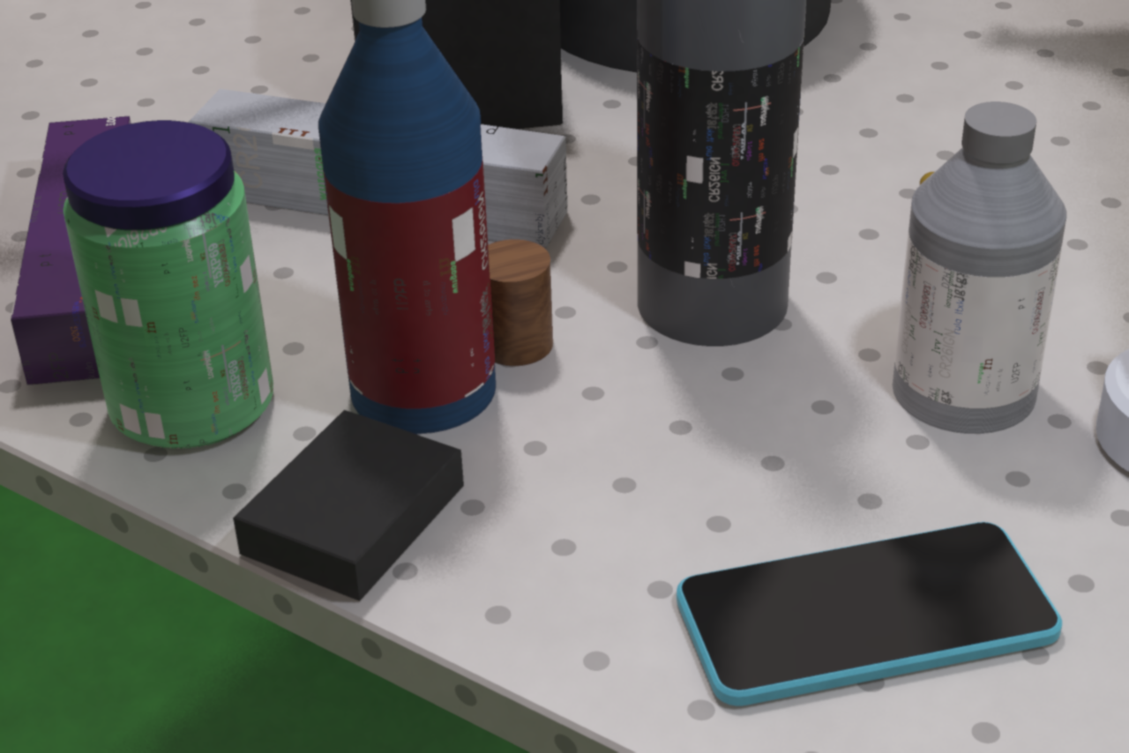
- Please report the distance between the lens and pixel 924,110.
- About 107.8 cm.
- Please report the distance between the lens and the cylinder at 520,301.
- About 86.6 cm.
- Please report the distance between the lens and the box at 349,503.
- About 77.7 cm.
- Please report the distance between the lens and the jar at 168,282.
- About 78.3 cm.
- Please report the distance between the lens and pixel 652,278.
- About 89.3 cm.
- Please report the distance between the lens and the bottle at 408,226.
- About 78.0 cm.
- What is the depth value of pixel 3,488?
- About 214.9 cm.
